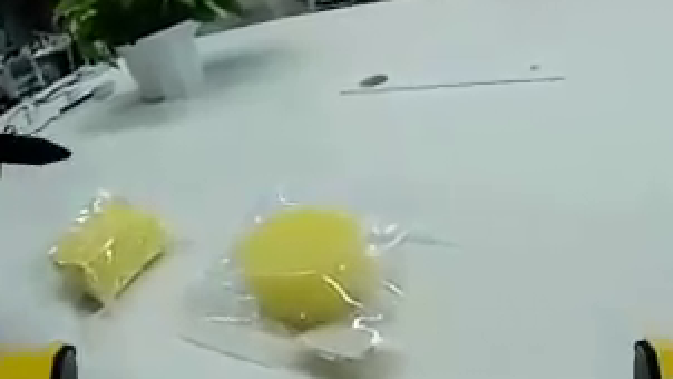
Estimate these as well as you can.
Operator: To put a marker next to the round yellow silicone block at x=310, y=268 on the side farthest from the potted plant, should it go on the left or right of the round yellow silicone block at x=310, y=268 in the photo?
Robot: Right
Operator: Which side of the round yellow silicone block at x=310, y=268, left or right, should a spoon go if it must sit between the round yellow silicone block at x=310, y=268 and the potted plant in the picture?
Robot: Left
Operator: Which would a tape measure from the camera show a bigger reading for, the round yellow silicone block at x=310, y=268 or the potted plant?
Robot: The potted plant
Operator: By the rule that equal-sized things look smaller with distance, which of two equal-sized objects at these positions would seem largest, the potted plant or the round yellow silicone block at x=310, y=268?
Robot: The round yellow silicone block
